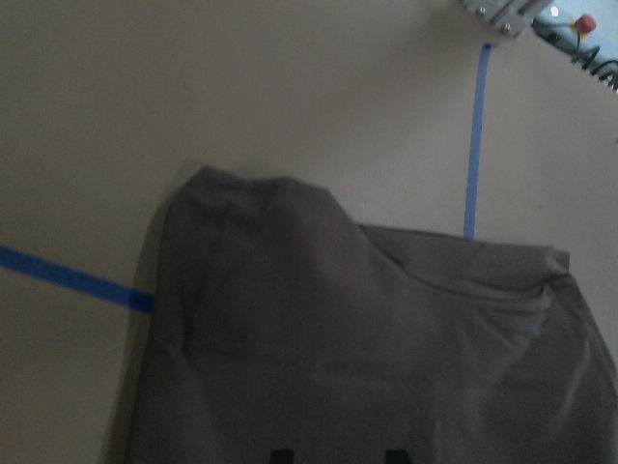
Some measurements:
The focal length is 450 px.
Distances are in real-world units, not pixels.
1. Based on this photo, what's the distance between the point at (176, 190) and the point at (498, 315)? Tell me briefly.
They're about 244 mm apart.
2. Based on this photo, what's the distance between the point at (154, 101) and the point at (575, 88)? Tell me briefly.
They're about 442 mm apart.
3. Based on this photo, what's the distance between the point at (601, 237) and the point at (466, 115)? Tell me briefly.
They're about 171 mm apart.
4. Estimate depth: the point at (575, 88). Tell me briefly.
I'd say 484 mm.
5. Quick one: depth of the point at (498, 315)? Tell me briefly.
Around 332 mm.
